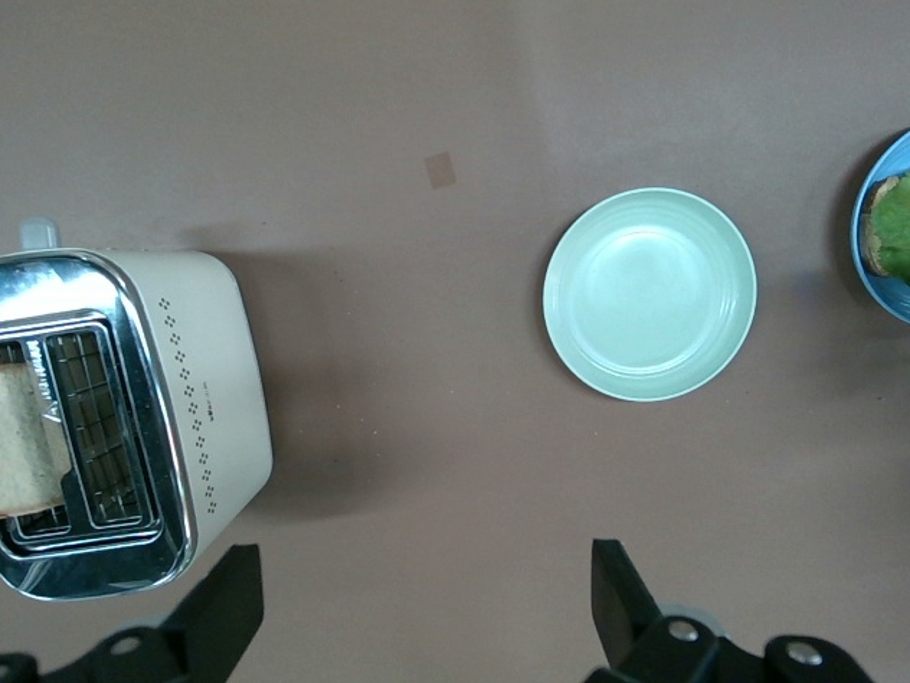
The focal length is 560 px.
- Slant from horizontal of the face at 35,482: 38 degrees
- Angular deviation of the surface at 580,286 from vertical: 81 degrees
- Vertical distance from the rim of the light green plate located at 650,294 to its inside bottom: 1.3 cm
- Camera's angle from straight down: 9 degrees
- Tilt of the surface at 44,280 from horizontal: 5 degrees
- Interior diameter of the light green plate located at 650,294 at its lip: 18.6 cm
